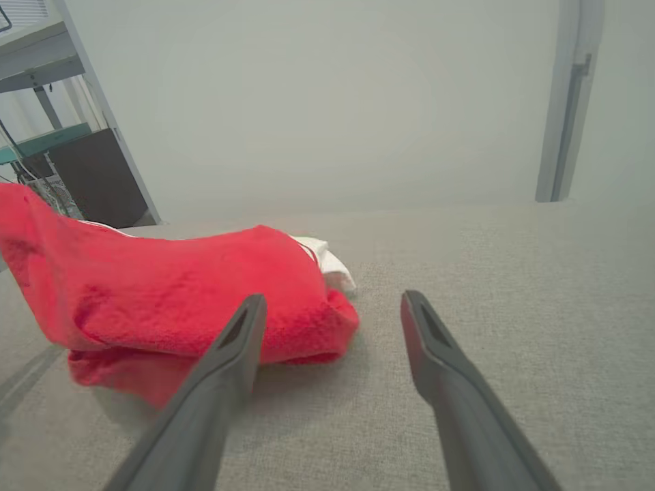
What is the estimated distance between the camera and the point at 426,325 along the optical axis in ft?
0.288

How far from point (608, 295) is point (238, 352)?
0.287 m

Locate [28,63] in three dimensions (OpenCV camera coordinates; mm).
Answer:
(-809, -494, 919)

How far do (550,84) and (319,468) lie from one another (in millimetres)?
710

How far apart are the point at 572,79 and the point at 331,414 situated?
0.696 metres

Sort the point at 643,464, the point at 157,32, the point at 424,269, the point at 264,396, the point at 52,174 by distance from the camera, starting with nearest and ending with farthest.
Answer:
1. the point at 643,464
2. the point at 264,396
3. the point at 424,269
4. the point at 157,32
5. the point at 52,174

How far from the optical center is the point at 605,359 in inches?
7.77

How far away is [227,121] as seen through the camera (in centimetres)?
78.8

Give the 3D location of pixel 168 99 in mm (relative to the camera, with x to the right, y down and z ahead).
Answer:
(-367, -335, 799)

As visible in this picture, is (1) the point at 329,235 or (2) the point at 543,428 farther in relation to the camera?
(1) the point at 329,235

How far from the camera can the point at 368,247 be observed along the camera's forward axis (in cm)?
36.6

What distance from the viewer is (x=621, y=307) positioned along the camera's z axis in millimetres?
234

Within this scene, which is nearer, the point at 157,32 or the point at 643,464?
the point at 643,464

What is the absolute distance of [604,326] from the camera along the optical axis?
21.9 centimetres

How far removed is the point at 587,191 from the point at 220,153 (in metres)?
0.800

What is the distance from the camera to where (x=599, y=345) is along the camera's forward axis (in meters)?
0.207

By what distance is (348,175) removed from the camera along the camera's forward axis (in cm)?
77.8
